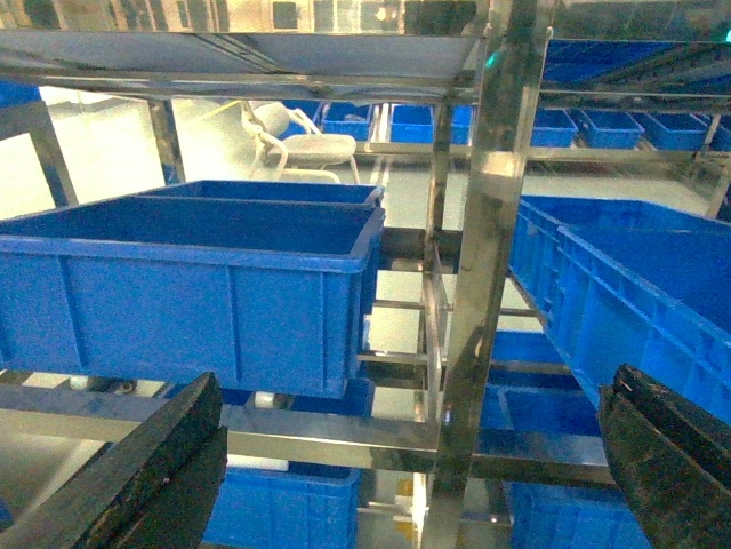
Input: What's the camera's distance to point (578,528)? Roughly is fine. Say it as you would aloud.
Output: Seventy-one centimetres
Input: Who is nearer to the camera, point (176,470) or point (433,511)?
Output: Point (176,470)
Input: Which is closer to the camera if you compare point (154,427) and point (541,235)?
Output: Point (154,427)
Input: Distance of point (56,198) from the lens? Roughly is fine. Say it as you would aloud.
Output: One hundred ten centimetres
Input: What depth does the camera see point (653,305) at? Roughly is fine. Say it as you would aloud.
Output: Forty-two centimetres
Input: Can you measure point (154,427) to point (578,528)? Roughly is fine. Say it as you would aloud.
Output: Eighty centimetres
